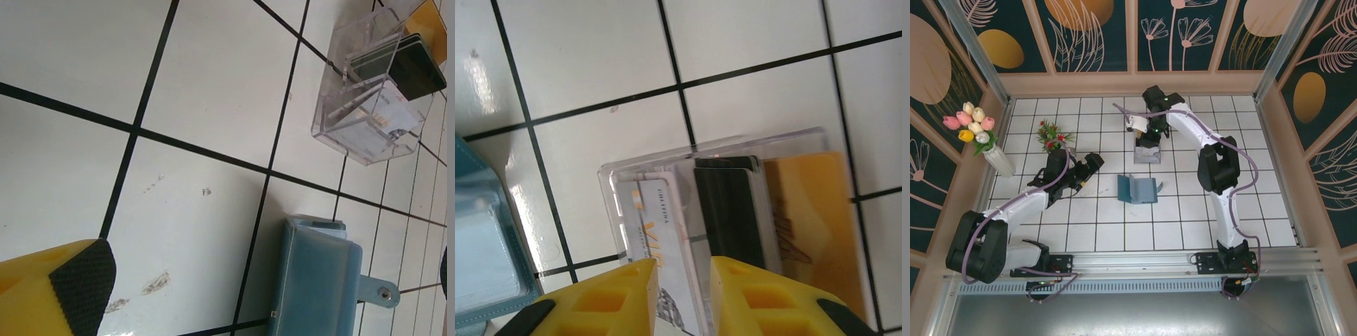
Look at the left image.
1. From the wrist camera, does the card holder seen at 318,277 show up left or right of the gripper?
Right!
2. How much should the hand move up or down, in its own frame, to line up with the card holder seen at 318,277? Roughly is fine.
About 112 mm down.
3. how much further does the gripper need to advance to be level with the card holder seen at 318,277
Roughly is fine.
Roughly 89 mm ahead of the tips.
